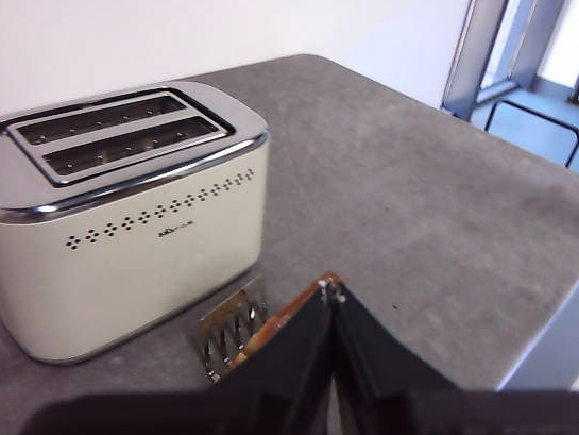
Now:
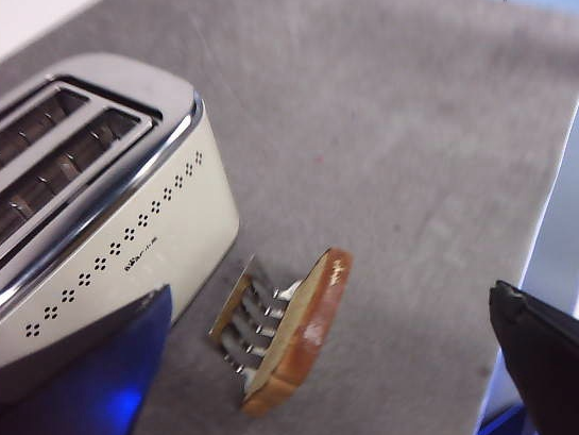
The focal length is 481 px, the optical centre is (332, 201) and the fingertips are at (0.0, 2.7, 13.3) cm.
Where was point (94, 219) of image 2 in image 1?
[153, 180]
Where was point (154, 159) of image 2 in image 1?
[215, 156]
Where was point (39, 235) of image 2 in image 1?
[111, 174]
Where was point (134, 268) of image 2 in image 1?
[166, 238]
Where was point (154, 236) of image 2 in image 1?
[191, 220]
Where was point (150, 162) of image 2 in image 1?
[211, 157]
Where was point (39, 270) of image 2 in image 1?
[100, 197]
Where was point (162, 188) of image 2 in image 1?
[213, 182]
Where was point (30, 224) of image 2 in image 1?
[107, 166]
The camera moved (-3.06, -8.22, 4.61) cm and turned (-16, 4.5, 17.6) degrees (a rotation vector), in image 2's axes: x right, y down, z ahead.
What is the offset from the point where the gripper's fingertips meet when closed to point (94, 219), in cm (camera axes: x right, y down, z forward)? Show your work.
Match in image 1: (153, 180)
Lens distortion: small
With the camera's turn undone = (153, 180) rotated by (16, -4.5, -17.6) degrees = (82, 106)
Shift in y = 106 - 219 = -113 px
Pixels from centre = 106 - 201 = -95 px
Depth = (focal length * move down - pixels from centre * move ahead) / shift = (481 * (-8.22) - (-95) * 4.61) / (-113) = (-3953.82 - (-437.95)) / (-113) = -3515.87 / (-113) = 31.1 cm
Right of the camera = (x - centre x) * depth / focal length = (94 - 332) * 31.1 / 481 = -15.4 cm
Down from the camera = (y - centre y) * depth / focal length = (219 - 201) * 31.1 / 481 = 1.2 cm
From the fingertips = (right, down, depth) - fingertips = (-15.4, 1.2, 31.1) - (0.0, 2.7, 13.3) = (-15.4, -1.5, 17.8) cm
Is that point where the fingertips would close? no
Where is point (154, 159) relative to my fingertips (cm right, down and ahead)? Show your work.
Match in image 1: (215, 156)
Lens distortion: small
With the camera's turn undone = (215, 156) rotated by (16, -4.5, -17.6) degrees = (136, 61)
Shift in y = 61 - 159 = -98 px
Pixels from centre = 61 - 201 = -140 px
Depth = (focal length * move down - pixels from centre * move ahead) / shift = (481 * (-8.22) - (-140) * 4.61) / (-98) = (-3953.82 - (-645.4)) / (-98) = -3308.42 / (-98) = 33.8 cm
Right of the camera = (x - centre x) * depth / focal length = (154 - 332) * 33.8 / 481 = -12.5 cm
Down from the camera = (y - centre y) * depth / focal length = (159 - 201) * 33.8 / 481 = -3.0 cm
From the fingertips = (right, down, depth) - fingertips = (-12.5, -3.0, 33.8) - (0.0, 2.7, 13.3) = (-12.5, -5.7, 20.5) cm
Is that point where the fingertips would close? no
